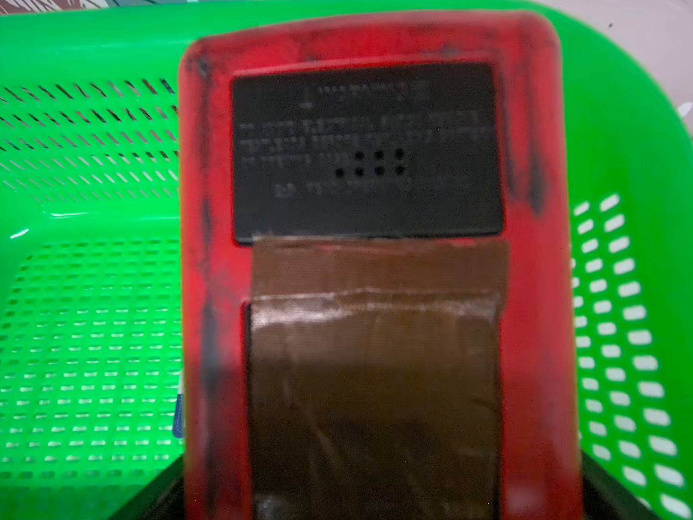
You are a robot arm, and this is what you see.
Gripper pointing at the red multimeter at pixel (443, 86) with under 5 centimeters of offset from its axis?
No

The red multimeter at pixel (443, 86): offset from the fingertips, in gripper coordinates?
Right 1.2 centimeters / up 9.0 centimeters / forward 0.7 centimeters

